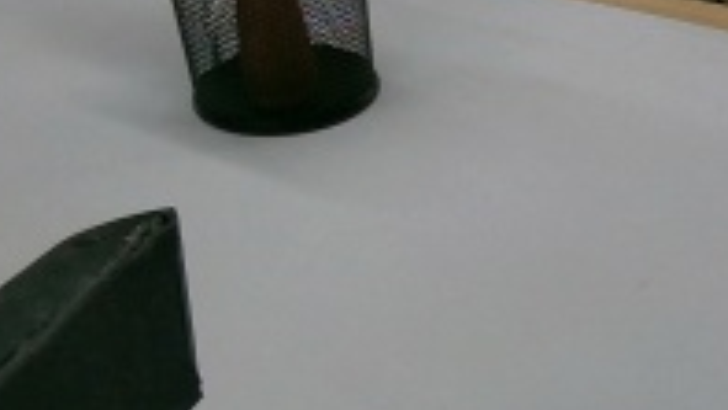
Find the depth of the spot at column 375, row 408.
[a] 35.5 cm
[b] 21.4 cm
Answer:
b
Find the depth of the spot at column 230, row 219.
[a] 45.0 cm
[b] 29.5 cm
[c] 19.4 cm
Answer:
b
Find the depth of the spot at column 134, row 175.
[a] 19.1 cm
[b] 11.2 cm
[c] 32.7 cm
Answer:
c
Find the depth of the spot at column 452, row 9.
[a] 45.9 cm
[b] 71.8 cm
[c] 112.2 cm
Answer:
a
Find the depth of the spot at column 652, row 190.
[a] 28.5 cm
[b] 56.7 cm
[c] 112.7 cm
Answer:
a
Find the depth of the spot at column 223, row 389.
[a] 11.6 cm
[b] 22.5 cm
[c] 43.8 cm
Answer:
b
how far away is the spot at column 408, row 64 from the camera in this shot
[a] 82.4 cm
[b] 39.7 cm
Answer:
b
